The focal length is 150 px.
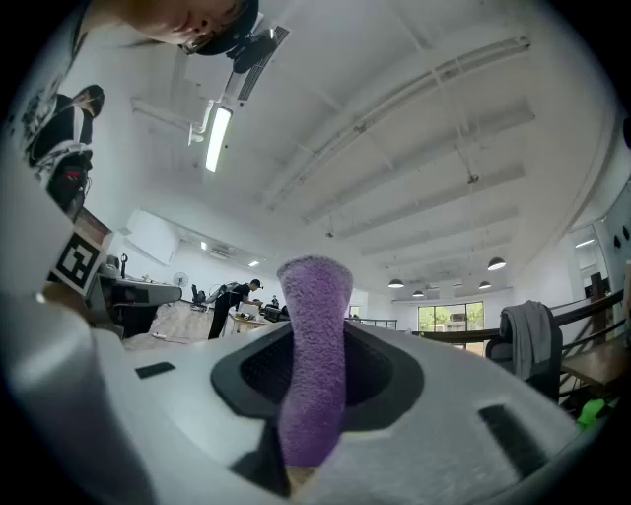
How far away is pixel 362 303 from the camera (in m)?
5.840

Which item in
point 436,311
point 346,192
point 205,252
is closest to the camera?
point 346,192

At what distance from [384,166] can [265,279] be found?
21.712ft

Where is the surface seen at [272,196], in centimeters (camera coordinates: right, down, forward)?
(-100.9, -117.5, 322.2)

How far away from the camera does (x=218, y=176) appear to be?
2.843m

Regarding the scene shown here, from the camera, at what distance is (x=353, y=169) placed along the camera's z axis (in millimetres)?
2583

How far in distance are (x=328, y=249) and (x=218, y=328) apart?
380.5 centimetres

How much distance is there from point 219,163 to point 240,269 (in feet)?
18.341

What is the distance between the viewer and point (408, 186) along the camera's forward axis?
2729 mm

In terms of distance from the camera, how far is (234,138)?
201.1 cm

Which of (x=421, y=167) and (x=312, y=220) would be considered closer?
(x=421, y=167)

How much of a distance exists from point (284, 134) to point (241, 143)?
0.827 metres

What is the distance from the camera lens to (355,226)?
14.685 ft

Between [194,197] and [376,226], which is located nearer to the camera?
[194,197]

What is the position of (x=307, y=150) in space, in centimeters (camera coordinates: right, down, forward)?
(-14.6, -149.5, 202.9)

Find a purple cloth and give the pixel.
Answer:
[313, 334]

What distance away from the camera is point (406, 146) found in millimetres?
1928

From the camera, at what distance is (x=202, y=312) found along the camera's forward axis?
4.793 meters
